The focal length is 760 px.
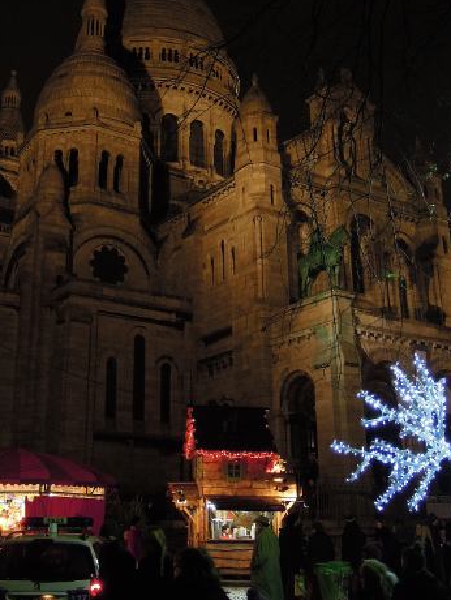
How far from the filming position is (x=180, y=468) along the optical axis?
38713 millimetres

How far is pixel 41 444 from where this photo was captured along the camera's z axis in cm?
3628

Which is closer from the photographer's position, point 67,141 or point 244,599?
point 244,599

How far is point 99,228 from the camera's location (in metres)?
43.8

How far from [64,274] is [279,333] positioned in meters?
12.8

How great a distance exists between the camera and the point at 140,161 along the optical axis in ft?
157

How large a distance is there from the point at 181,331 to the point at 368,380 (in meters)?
11.4

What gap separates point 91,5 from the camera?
5057 centimetres

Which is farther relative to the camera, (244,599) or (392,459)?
(392,459)

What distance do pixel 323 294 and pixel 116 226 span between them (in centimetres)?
1676

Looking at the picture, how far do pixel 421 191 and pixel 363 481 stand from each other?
25390 millimetres

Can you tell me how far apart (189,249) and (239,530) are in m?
20.9

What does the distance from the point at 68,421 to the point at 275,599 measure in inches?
988

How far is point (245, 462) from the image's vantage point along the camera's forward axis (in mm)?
26501

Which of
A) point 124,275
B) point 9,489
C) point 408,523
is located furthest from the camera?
point 124,275

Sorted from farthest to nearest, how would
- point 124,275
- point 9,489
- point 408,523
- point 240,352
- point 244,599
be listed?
point 124,275, point 240,352, point 408,523, point 9,489, point 244,599

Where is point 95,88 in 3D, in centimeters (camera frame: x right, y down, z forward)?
(-805, -1315, 4648)

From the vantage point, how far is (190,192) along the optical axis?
50927 mm

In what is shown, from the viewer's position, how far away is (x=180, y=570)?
5838mm

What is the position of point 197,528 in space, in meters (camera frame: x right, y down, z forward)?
(-0.92, 7.44, 25.21)

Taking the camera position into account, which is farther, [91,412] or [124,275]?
[124,275]

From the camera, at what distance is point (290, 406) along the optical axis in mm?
34755

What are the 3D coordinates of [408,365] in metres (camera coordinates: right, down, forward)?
(7.97, 2.85, 33.67)
